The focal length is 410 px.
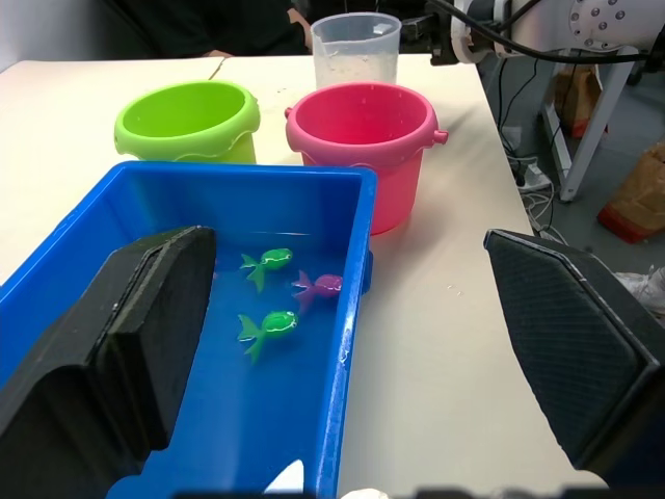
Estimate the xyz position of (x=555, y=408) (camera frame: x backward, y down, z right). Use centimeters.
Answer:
(-7.5, 2.9, 4.1)

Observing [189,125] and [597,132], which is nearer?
[189,125]

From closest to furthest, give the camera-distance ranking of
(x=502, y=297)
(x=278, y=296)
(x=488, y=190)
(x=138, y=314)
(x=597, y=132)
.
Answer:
(x=138, y=314) → (x=502, y=297) → (x=278, y=296) → (x=488, y=190) → (x=597, y=132)

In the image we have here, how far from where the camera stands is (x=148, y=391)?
2.51 inches

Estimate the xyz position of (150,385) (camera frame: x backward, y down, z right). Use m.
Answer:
(-0.064, 0.021, -0.029)

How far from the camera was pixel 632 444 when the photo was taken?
0.060 m

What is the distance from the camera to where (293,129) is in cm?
29.9

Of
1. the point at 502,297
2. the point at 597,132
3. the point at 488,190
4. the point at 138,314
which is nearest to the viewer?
the point at 138,314

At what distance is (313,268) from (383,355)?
0.278 ft

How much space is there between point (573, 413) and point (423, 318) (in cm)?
21.1

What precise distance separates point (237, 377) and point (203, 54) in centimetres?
85.9

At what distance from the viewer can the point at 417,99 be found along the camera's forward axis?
333 mm

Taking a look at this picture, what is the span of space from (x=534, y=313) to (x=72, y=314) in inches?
3.18

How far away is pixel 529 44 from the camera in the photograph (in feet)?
1.114

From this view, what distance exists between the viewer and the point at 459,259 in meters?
0.323

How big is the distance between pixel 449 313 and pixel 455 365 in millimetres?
42

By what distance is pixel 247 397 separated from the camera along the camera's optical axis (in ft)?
0.764

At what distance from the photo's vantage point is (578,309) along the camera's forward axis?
67 mm

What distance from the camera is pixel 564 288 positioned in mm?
70

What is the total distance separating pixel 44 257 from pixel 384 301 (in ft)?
0.705

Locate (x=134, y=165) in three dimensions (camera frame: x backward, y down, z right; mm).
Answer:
(-303, -62, -148)

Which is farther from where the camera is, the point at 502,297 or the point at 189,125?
the point at 189,125

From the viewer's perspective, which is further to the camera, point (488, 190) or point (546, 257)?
point (488, 190)
